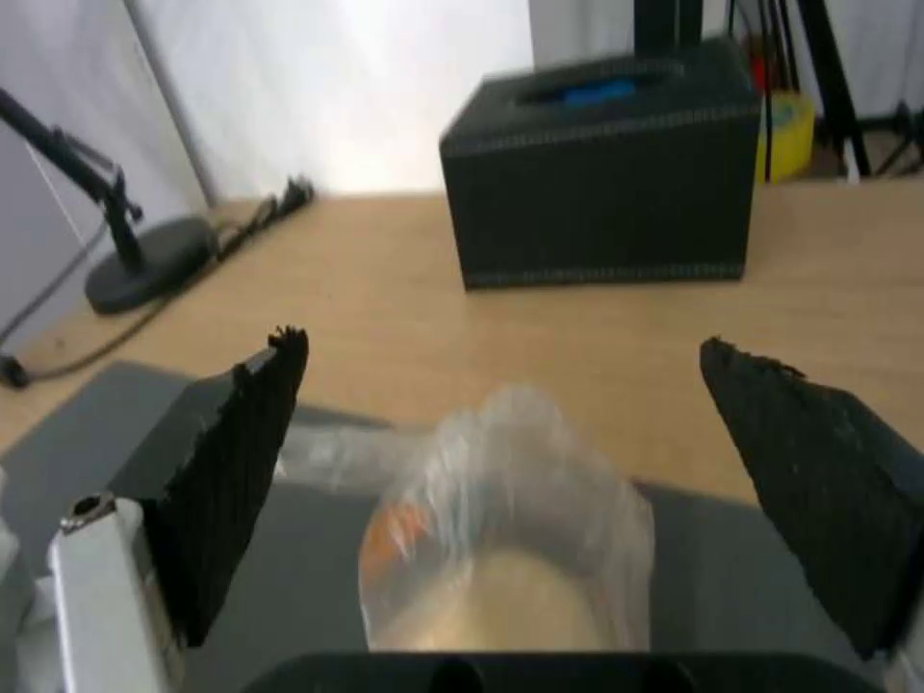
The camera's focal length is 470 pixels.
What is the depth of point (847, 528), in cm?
7.6
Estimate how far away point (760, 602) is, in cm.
18.0
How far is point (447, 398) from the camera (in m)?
0.30
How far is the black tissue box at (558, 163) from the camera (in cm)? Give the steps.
Physical size ≈ 19.3 cm
Opposite edges: (442, 168), (755, 157)
Size in pixels = √((755 − 442)² + (168 − 157)²) = 313 px
Distance = focal length × physical size / size in pixels = 470 × 19.3 / 313 = 29.0 cm
